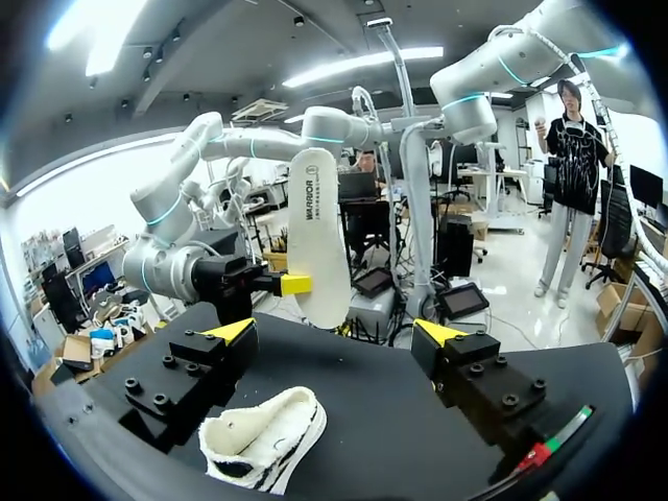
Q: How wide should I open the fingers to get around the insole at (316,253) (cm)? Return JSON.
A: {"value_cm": 6.8}
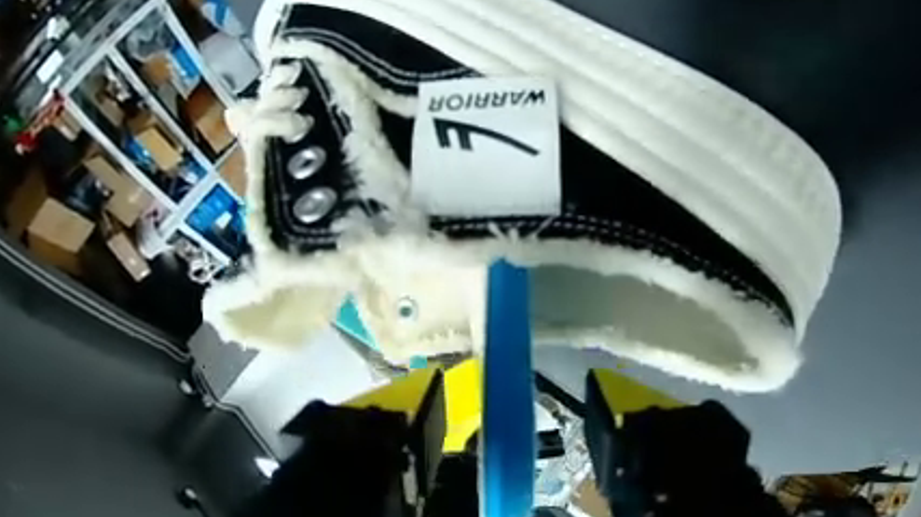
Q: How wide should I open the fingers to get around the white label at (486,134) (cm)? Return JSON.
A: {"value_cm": 3.4}
